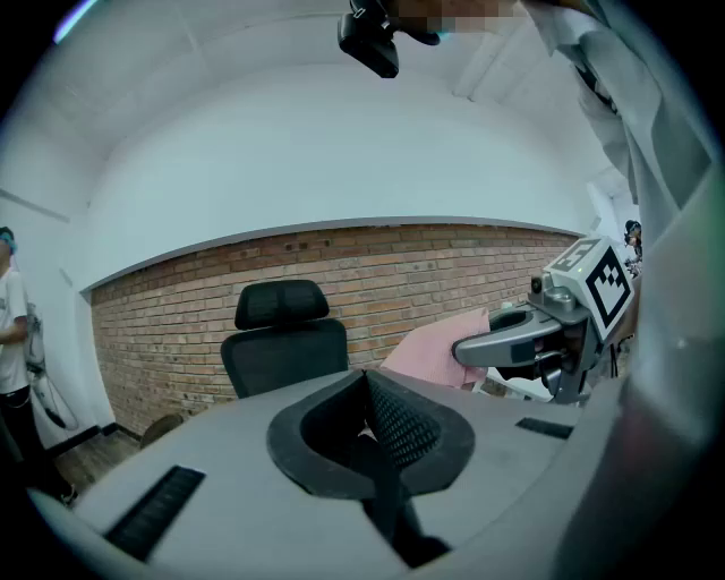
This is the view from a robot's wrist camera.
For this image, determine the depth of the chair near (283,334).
68.6cm

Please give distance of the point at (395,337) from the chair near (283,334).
54.4cm

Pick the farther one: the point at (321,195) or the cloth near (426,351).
The point at (321,195)

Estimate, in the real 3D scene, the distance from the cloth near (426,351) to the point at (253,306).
60.9cm

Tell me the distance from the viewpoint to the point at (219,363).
70.4cm

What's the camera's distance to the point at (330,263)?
83.9cm

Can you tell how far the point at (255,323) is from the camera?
57.5cm

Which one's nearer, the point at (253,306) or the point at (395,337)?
The point at (253,306)

